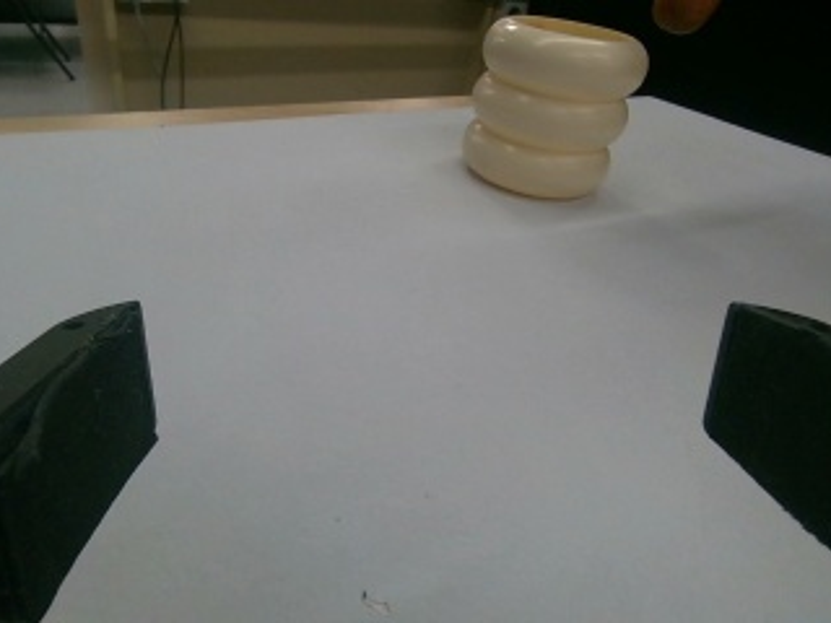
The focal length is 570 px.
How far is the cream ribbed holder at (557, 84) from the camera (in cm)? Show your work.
Real span ~ 9.9 cm
Edges: (473, 91), (625, 124)
Span in pixels = sqrt((625 - 473)**2 + (124 - 91)**2) = 156 px
Distance = focal length * real span / span in pixels = 570 * 9.9 / 156 = 36.2 cm
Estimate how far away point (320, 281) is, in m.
0.262
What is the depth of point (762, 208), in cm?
41.6
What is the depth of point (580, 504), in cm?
17.5
